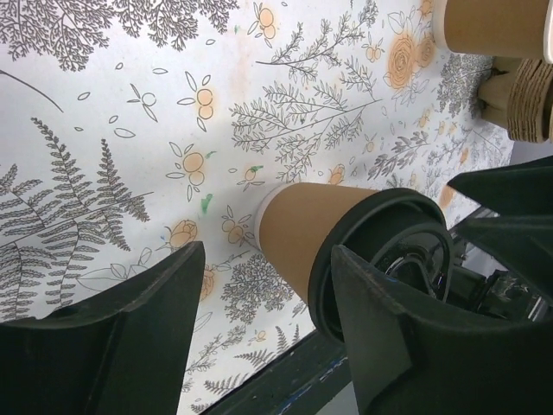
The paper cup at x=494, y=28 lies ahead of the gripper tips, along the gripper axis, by 20 cm.
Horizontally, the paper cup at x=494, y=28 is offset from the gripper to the right.
